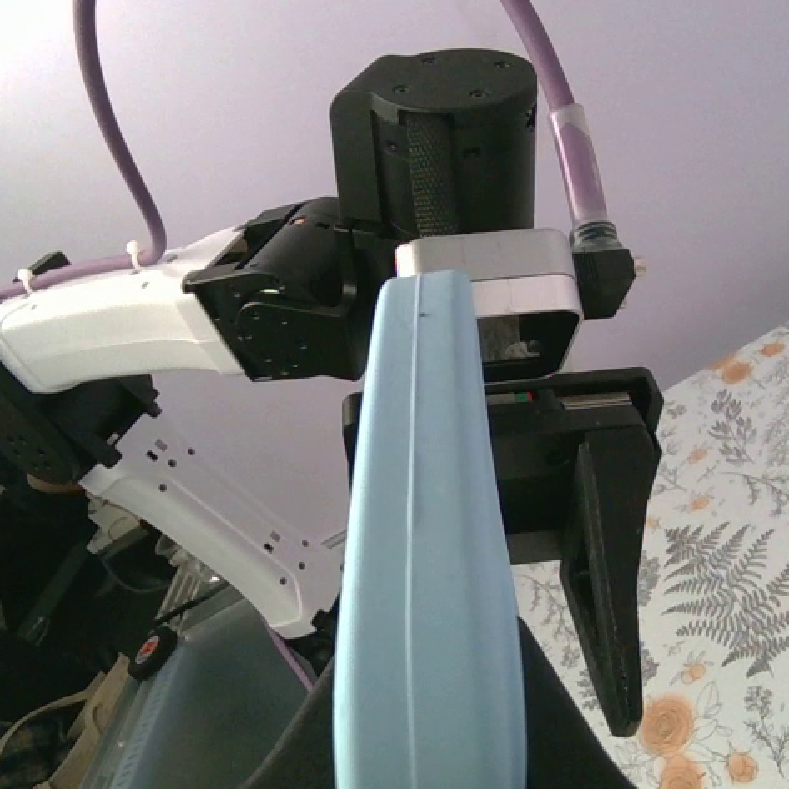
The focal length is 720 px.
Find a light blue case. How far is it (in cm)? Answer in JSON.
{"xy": [429, 688], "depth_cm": 6.2}
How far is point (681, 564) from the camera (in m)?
0.56
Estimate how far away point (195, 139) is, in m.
0.68
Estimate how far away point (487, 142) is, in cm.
22.7
